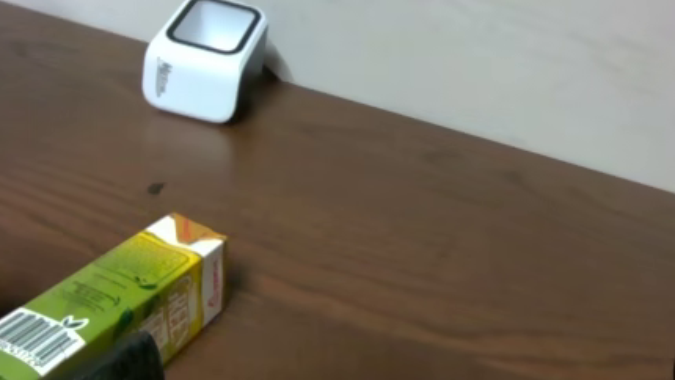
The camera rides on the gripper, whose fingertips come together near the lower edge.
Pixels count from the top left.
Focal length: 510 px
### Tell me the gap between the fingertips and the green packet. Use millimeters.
179 mm

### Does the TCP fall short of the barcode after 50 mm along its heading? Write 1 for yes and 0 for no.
1

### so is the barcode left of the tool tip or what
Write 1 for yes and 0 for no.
1

